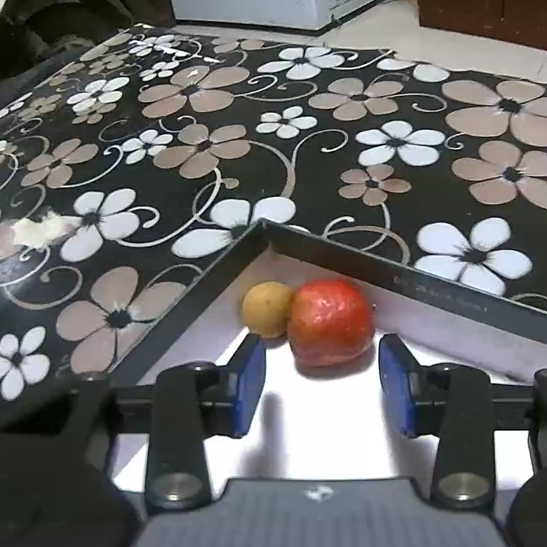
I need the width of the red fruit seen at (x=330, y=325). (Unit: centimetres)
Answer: Close to 3.1 cm.
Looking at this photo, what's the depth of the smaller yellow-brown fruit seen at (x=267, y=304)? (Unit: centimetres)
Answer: It's about 19.4 cm away.
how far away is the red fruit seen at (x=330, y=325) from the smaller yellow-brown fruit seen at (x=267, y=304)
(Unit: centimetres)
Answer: Around 3.2 cm, point to point.
